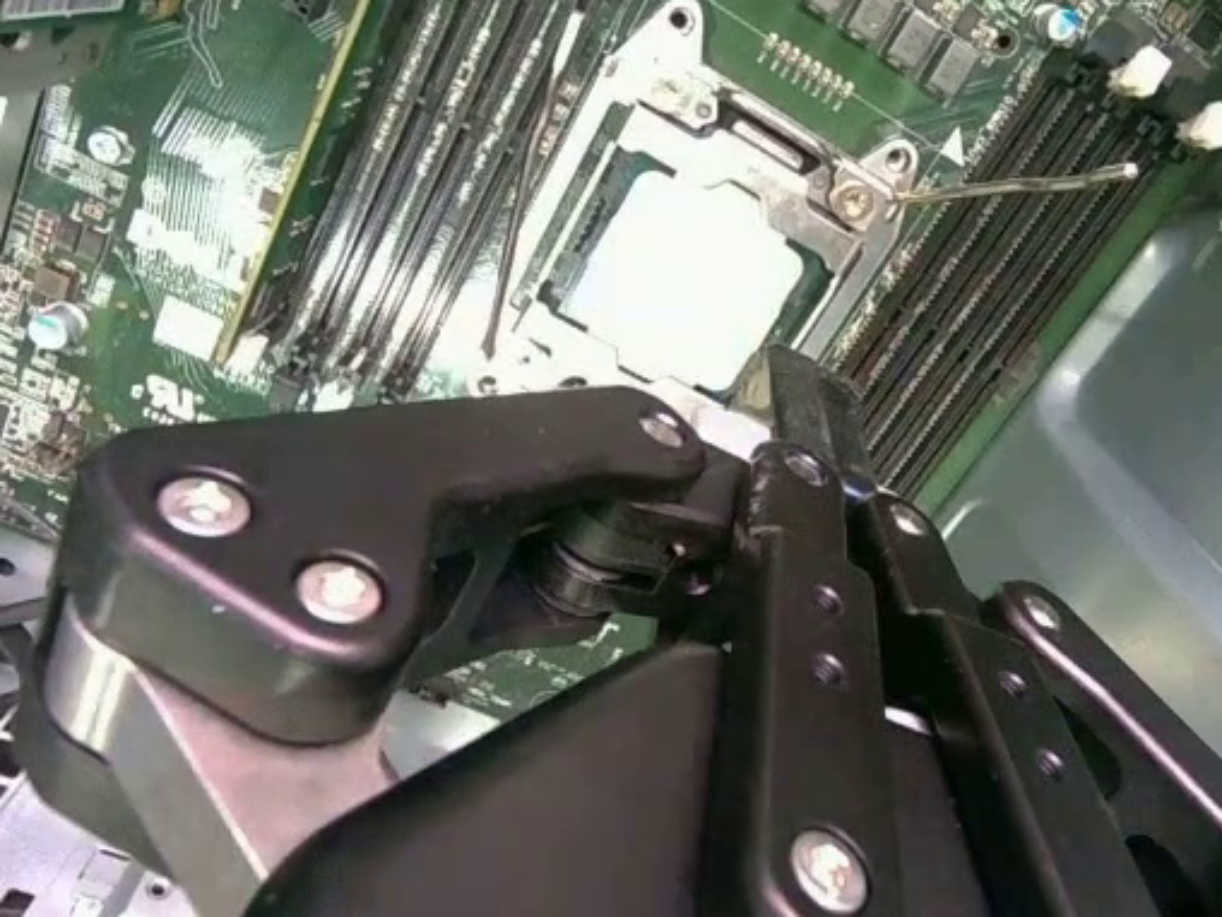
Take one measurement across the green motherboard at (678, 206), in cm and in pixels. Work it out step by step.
True span ≈ 26.2 cm
Opposite edges: (13, 206), (1170, 206)
Span in pixels = 1170 - 13 = 1157 px
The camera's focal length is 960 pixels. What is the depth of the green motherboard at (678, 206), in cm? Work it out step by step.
Distance from the camera = focal length · true span / span in pixels = 960 · 26.2 / 1157 = 21.7 cm
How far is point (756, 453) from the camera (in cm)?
12.3
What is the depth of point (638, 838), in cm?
6.7
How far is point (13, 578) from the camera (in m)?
0.262
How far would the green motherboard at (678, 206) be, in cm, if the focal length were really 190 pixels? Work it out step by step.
Distance from the camera = focal length · true span / span in pixels = 190 · 26.2 / 1157 = 4.3 cm
